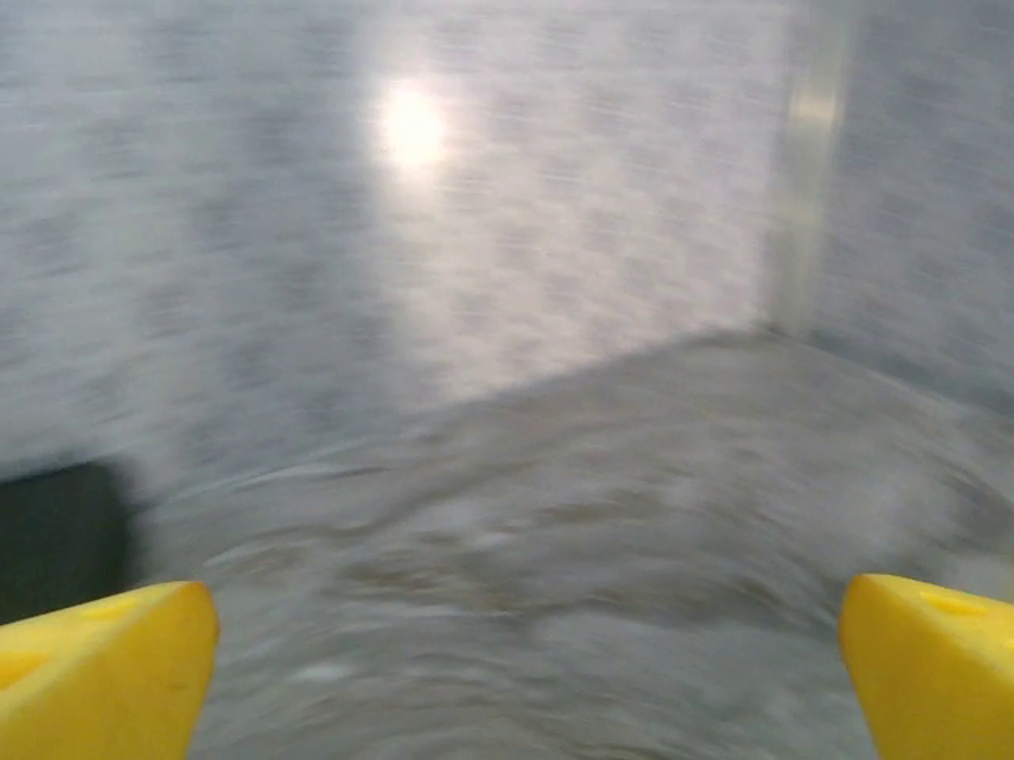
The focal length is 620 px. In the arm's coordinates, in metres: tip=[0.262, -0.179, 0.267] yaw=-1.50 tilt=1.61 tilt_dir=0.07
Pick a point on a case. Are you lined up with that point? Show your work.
Case: pixel (56, 540)
Where the gripper would land if it went straight down: below the image
Offset right in the image ≈ -0.312 m
Offset up in the image ≈ 0.254 m
Image right, in the arm's axes = (cos(yaw), sin(yaw)) = (cos(-1.50), sin(-1.50)) = (0.071, -0.997)
Image up, in the arm's axes = (-sin(yaw), cos(yaw)) = (0.997, 0.071)
Move = offset right × image right + offset up × image up = -0.312 × (0.071, -0.997) + 0.254 × (0.997, 0.071) = (0.231, 0.329) m
New position = tip + move = (0.262, -0.179) + (0.231, 0.329) = (0.493, 0.150) m
Length of the move = √(0.231² + 0.329²) = 0.402 m
Lined up (within 0.02 m)? 0.402 ≥ 0.02, so no
